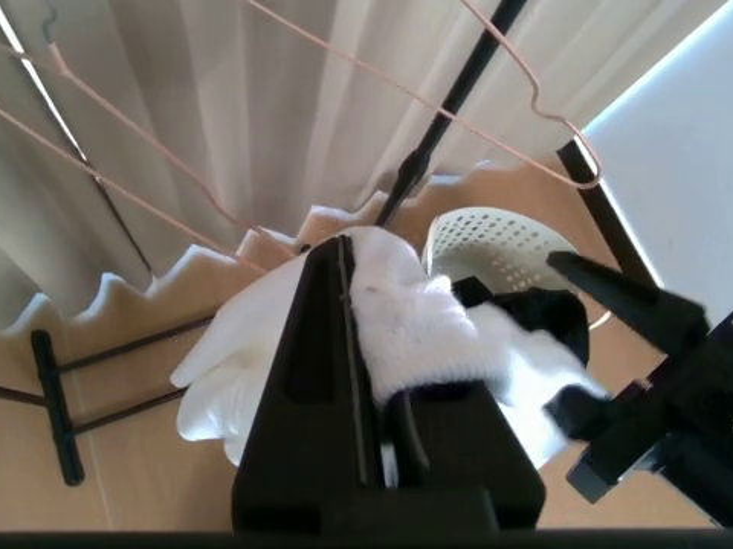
The 3D distance between the point at x=686, y=232 and the point at x=536, y=270 comes to 0.4 m.
The point at x=686, y=232 is at a depth of 1.5 m.
The segment joining the point at x=335, y=116 and the point at x=9, y=63 has a length of 0.6 m.
The direct distance between the point at x=542, y=141 and the point at x=231, y=261 works out to 1.0 m.
The point at x=542, y=141 is more remote from the camera than the point at x=58, y=52 by 1.1 m.
Ranking the point at x=536, y=270 and the point at x=335, y=116 by depth, the farther comes out as the point at x=536, y=270.
The distance between the lens and the point at x=9, y=63 is 0.5 m.
From where the picture was taken, the point at x=231, y=261 is about 1.4 m away.
